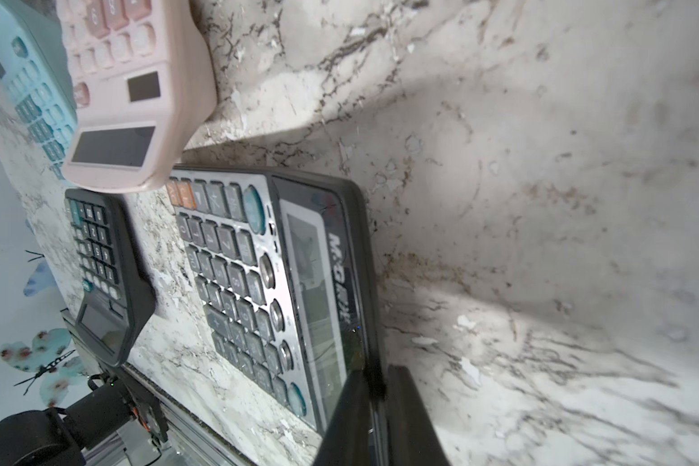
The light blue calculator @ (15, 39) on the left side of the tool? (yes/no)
yes
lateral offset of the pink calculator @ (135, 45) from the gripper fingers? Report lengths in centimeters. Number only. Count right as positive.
-10.4
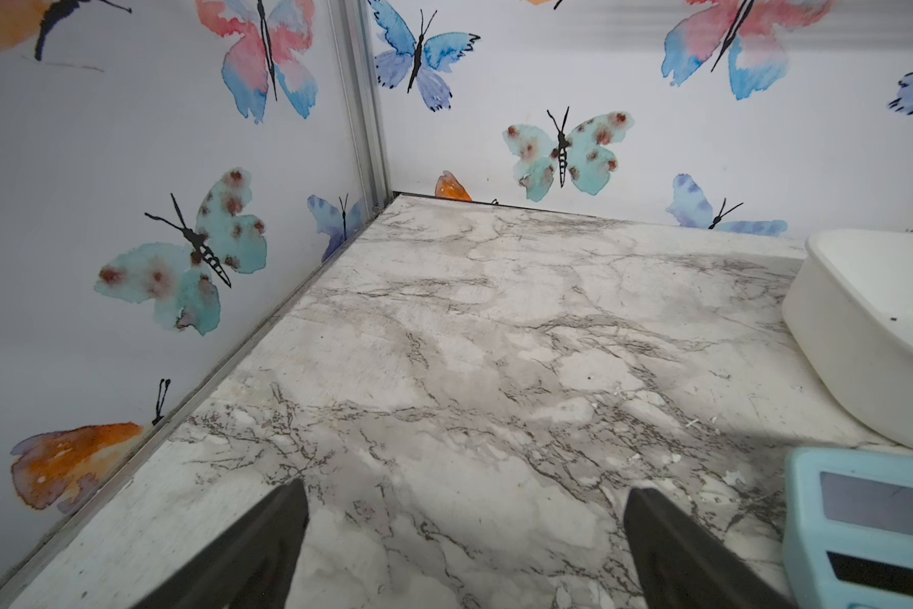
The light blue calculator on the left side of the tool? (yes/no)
no
